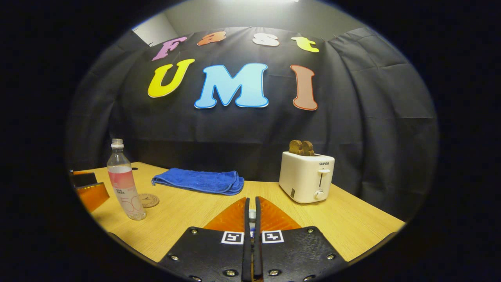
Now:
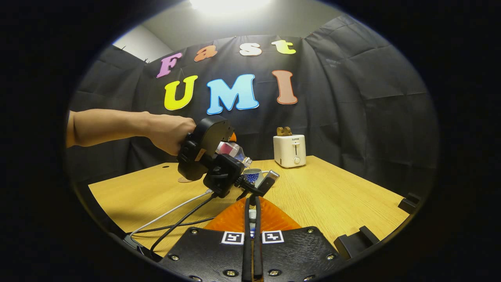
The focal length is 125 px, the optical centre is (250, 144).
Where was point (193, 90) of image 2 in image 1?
[184, 75]
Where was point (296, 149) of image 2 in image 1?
[321, 178]
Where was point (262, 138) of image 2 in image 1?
[265, 151]
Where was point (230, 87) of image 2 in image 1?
[232, 75]
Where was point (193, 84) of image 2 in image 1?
[187, 68]
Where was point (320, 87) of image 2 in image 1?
[345, 95]
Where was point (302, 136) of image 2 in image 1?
[332, 159]
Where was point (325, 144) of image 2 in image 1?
[342, 167]
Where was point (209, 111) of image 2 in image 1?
[197, 103]
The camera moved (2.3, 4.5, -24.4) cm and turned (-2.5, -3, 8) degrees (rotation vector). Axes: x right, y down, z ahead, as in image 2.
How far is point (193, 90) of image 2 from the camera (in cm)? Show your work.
Same point in image 1: (184, 75)
Lens distortion: too large to triangulate
Estimated depth ~ 77.4 cm
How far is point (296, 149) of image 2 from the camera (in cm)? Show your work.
Same point in image 1: (321, 178)
Lens distortion: too large to triangulate
Estimated depth ~ 53.7 cm
